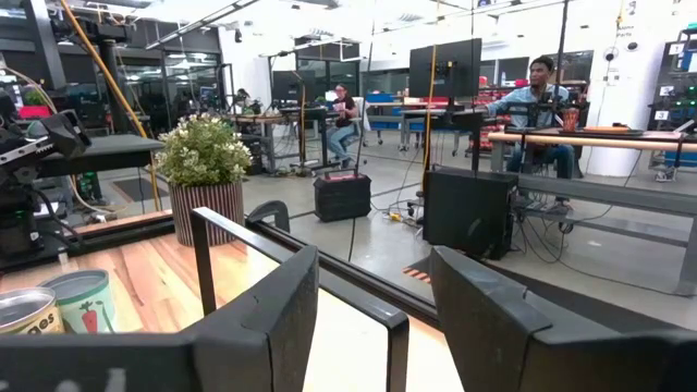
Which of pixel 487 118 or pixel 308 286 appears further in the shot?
pixel 487 118

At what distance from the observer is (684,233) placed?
2.297m

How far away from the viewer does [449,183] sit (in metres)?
2.533

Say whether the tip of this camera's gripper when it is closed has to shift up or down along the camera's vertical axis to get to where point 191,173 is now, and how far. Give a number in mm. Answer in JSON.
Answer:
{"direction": "up", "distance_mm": 61}

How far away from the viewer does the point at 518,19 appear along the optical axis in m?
4.538

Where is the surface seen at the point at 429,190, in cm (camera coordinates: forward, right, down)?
(266.9, 62.9, -6.7)

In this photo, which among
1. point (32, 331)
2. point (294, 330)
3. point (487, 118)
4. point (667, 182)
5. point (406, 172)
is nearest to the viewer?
point (294, 330)

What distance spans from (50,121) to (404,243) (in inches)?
99.47

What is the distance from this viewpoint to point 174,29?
15.150ft

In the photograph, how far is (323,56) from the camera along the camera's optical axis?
16.306 ft

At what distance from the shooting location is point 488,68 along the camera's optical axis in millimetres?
4841

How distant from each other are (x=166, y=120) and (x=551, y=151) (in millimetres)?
4497

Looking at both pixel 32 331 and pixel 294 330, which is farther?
pixel 32 331

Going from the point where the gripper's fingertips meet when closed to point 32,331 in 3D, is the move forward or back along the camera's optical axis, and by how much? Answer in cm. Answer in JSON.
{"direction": "forward", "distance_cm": 16.5}

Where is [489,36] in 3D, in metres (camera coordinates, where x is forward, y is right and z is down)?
(4.746, 1.940, -2.199)

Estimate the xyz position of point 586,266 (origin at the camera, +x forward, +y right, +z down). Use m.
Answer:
(2.326, 1.597, 0.448)

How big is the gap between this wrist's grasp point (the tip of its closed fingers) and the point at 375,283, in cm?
39.2

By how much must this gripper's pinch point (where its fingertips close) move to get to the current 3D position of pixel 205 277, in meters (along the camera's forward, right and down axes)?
(0.175, -0.124, 0.045)

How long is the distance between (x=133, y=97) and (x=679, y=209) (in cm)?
517.8

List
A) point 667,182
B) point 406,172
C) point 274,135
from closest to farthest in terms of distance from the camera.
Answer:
1. point 667,182
2. point 406,172
3. point 274,135

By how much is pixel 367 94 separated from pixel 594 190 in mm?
2910

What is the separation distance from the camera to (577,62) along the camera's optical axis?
4054mm

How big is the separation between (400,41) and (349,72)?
827 millimetres

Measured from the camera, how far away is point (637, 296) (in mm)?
1974

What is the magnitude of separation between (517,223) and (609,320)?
1.065 meters

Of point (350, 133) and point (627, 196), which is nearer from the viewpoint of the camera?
point (627, 196)

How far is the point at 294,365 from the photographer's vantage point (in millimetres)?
77
